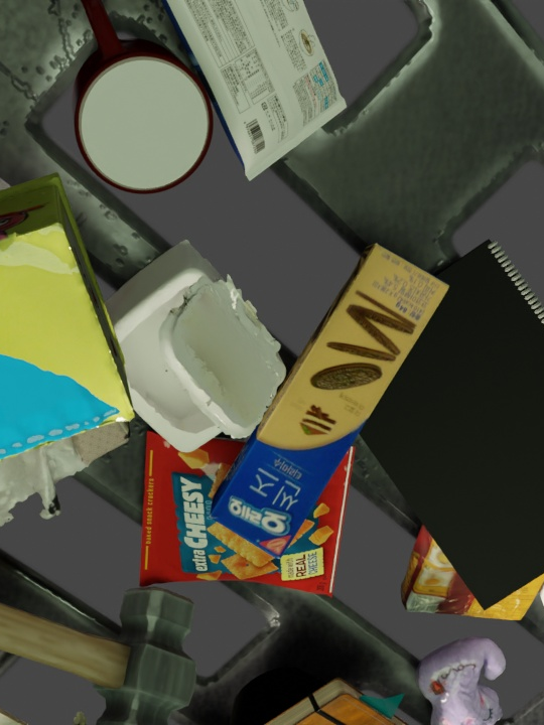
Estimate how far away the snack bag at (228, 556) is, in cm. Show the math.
Endpoints: (142, 513), (344, 513)
Physical size: about 14.6 cm
Size in pixels = 344 - 142 = 202 px
Focal length: about 920 px
Distance from the camera = focal length * physical size / size in pixels = 920 * 14.6 / 202 = 66.5 cm
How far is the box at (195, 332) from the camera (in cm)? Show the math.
Endpoints: (126, 282), (250, 434)
Physical size: about 12.0 cm
Size in pixels = sqrt((250 - 126)^2 + (434 - 282)^2) = 196 px
Distance from the camera = focal length * physical size / size in pixels = 920 * 12.0 / 196 = 56.3 cm
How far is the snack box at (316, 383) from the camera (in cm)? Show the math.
Endpoints: (410, 263), (242, 538)
Physical size: about 20.9 cm
Size in pixels = sqrt((410 - 242)^2 + (538 - 263)^2) = 322 px
Distance from the camera = focal length * physical size / size in pixels = 920 * 20.9 / 322 = 59.7 cm
